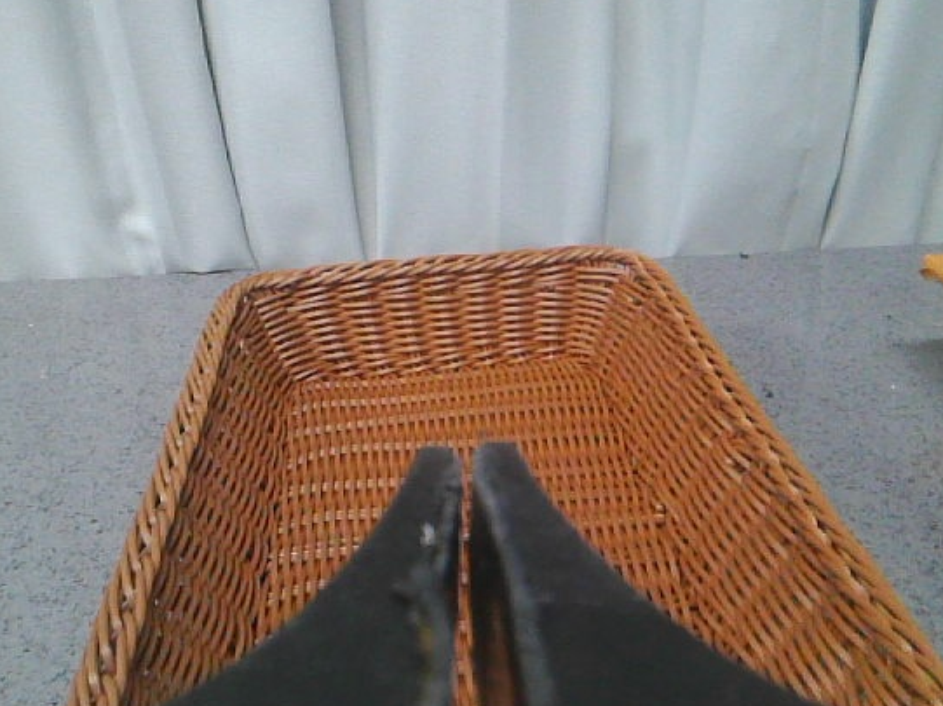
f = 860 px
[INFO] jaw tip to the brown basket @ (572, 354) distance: 38.0cm
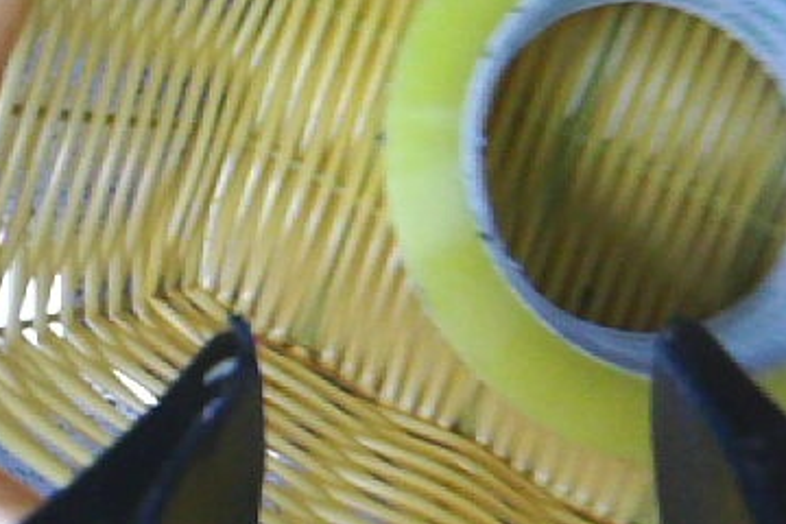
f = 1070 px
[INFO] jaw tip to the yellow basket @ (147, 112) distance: 13.5cm
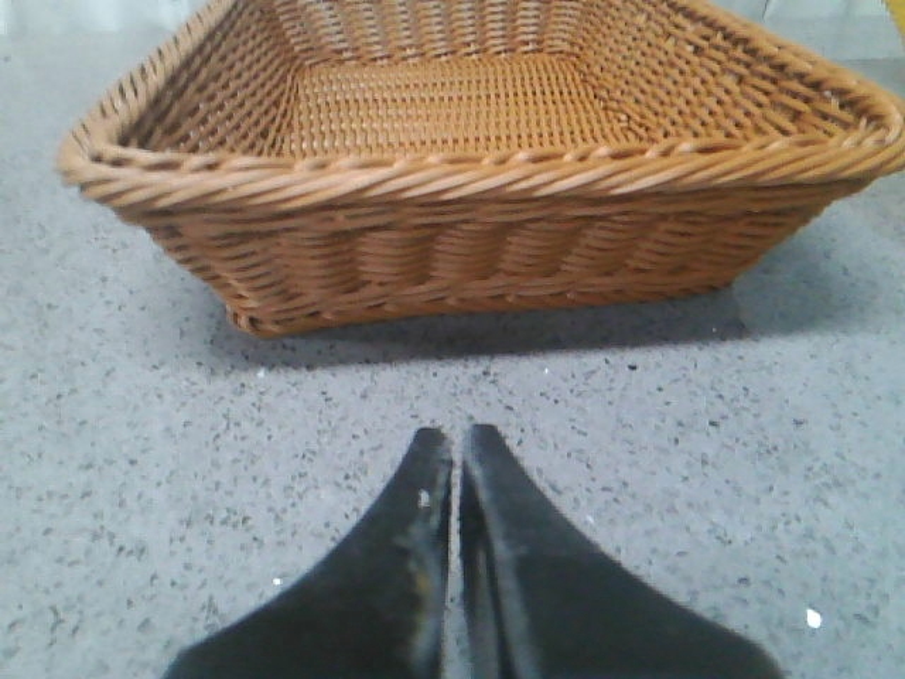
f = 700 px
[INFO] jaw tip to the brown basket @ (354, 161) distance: 9.5cm
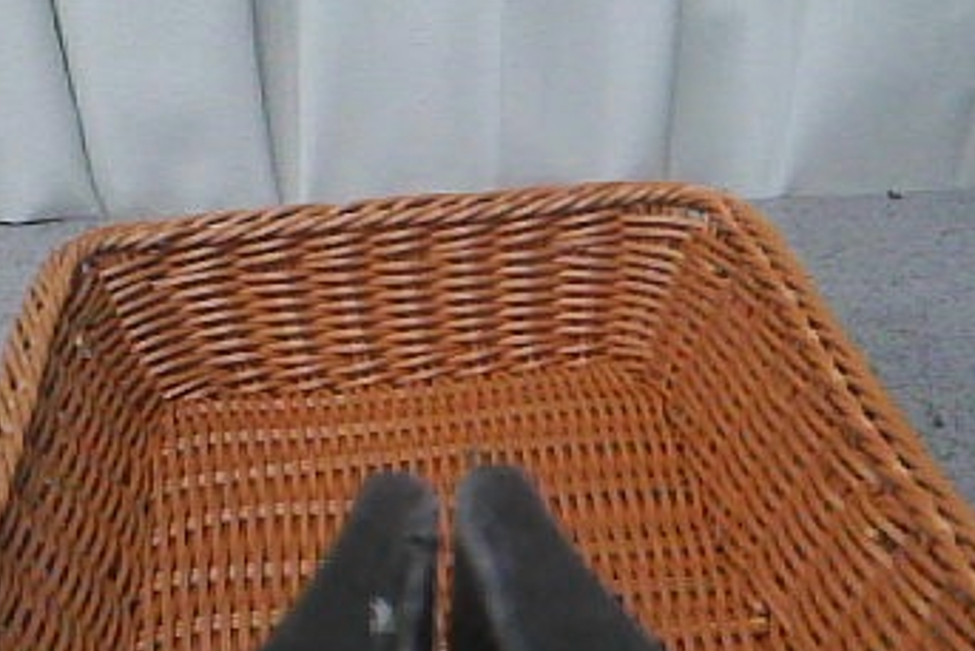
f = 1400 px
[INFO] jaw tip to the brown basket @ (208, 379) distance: 37.7cm
